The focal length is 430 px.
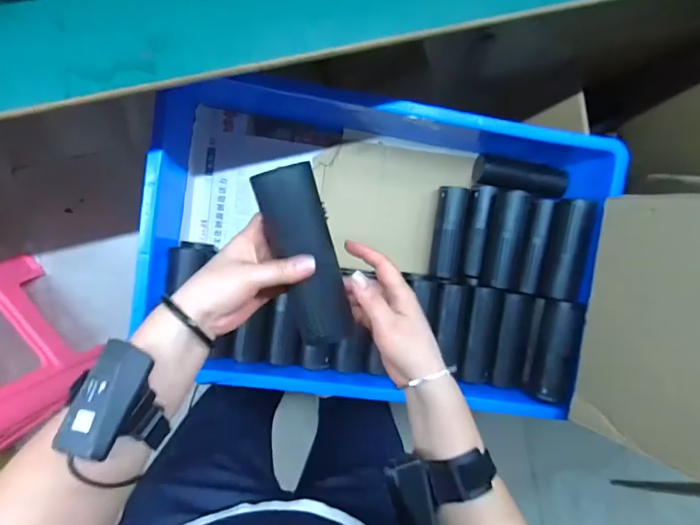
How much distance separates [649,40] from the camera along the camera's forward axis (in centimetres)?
102.7

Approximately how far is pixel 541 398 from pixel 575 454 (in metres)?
0.85

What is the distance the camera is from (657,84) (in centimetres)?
104.3

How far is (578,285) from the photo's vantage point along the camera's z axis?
691 millimetres

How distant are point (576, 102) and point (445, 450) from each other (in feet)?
2.33

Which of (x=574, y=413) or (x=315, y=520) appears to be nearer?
(x=315, y=520)

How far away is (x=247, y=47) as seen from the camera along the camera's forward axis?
0.44 meters

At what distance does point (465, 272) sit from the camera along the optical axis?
782mm

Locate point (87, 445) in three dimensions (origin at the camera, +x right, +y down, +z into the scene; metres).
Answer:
(-0.159, 0.111, 0.261)

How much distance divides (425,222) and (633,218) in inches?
13.03

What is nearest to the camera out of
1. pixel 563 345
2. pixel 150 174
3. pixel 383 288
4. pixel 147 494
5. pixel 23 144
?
pixel 383 288

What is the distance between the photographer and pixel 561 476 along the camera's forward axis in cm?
137.1

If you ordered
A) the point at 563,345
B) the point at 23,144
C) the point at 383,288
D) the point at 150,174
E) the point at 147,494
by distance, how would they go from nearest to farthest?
the point at 383,288
the point at 147,494
the point at 150,174
the point at 563,345
the point at 23,144

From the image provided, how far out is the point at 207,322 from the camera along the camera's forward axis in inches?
14.00

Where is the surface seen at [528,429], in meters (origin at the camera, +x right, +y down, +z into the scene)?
(0.573, 0.537, 1.383)

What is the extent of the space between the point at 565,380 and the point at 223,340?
21.54 inches

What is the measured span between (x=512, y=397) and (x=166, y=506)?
1.807ft

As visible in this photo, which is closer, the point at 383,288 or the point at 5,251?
the point at 383,288

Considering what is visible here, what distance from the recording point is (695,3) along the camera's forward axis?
949mm

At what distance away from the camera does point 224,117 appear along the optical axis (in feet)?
2.46

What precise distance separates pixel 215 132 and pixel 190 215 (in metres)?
0.15

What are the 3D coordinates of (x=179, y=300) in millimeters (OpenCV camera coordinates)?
(-139, 31, 350)
